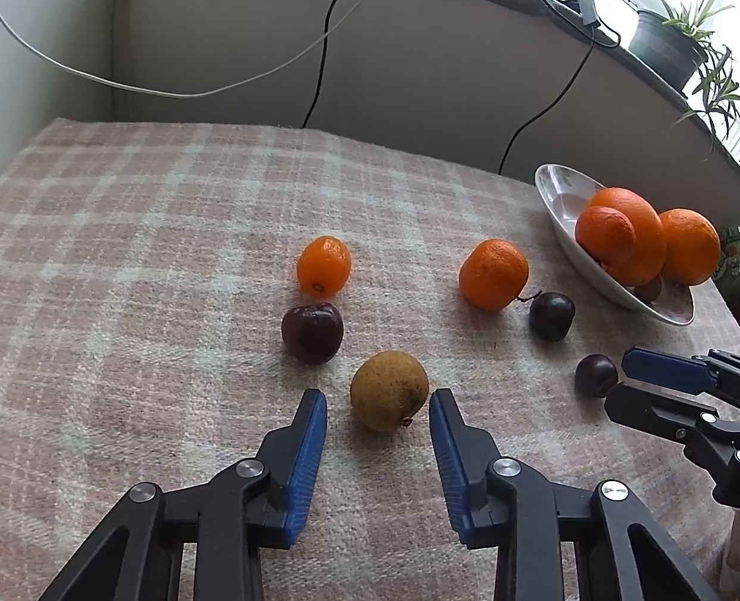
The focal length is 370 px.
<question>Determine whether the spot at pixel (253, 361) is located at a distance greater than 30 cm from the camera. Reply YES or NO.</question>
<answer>NO</answer>
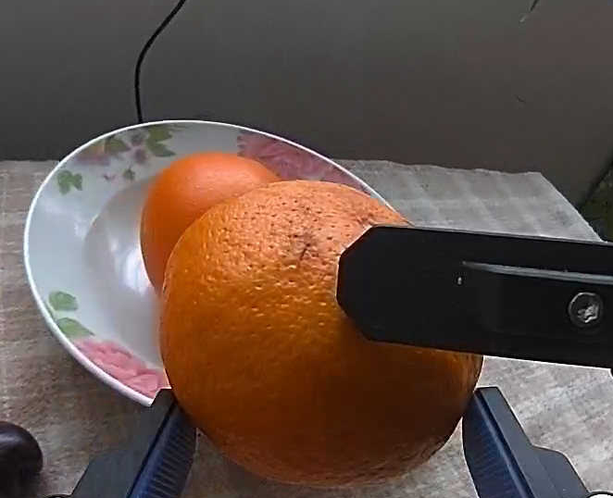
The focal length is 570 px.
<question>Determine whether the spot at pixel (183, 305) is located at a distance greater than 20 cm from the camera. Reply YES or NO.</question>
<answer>NO</answer>
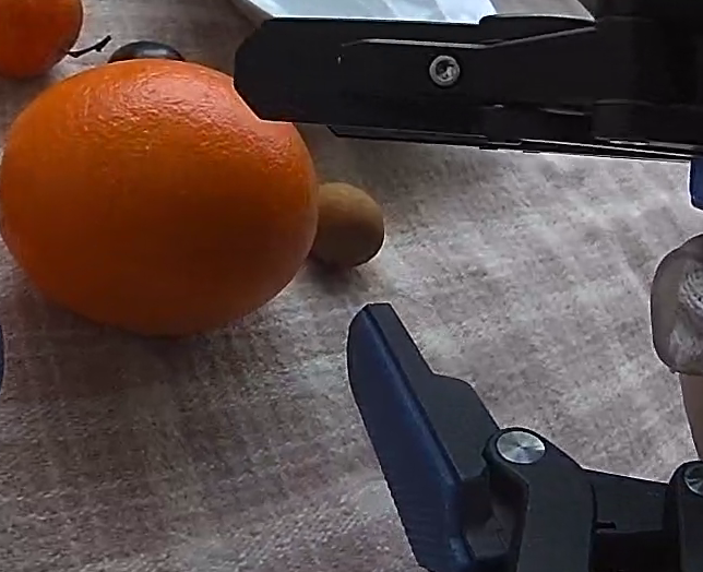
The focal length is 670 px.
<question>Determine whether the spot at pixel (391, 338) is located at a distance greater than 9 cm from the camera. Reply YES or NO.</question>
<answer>YES</answer>
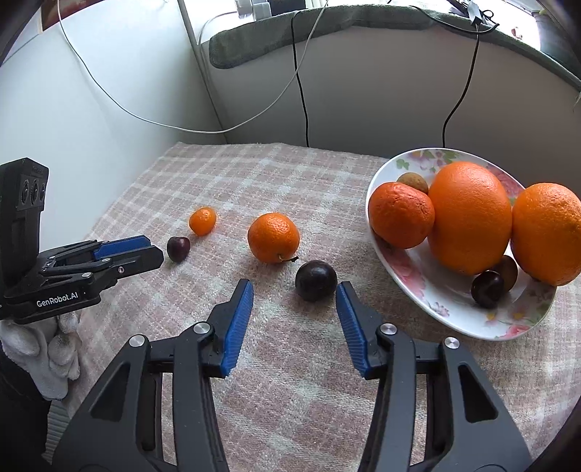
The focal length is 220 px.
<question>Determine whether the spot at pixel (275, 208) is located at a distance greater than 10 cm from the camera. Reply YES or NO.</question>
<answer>YES</answer>
